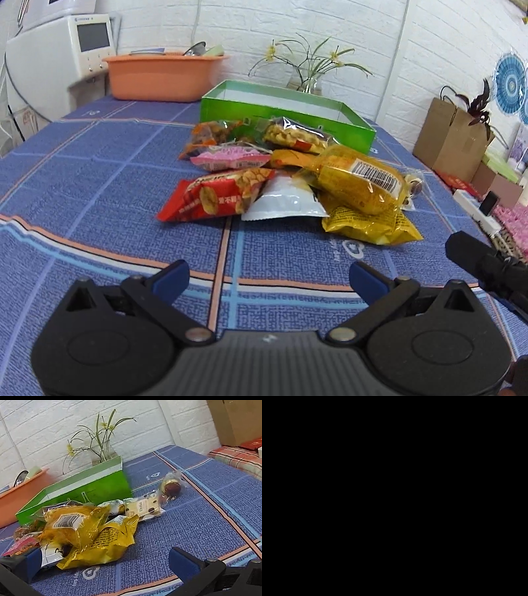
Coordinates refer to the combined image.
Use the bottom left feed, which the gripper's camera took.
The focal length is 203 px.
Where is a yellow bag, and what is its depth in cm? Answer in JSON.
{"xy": [105, 541], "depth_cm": 24.6}
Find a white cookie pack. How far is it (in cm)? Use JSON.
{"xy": [142, 508], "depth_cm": 32.6}
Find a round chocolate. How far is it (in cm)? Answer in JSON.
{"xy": [172, 486], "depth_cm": 34.0}
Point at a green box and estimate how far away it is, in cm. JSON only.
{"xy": [78, 490], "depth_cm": 42.9}
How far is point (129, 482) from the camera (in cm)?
54.9
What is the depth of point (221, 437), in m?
0.753
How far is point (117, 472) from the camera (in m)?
0.410
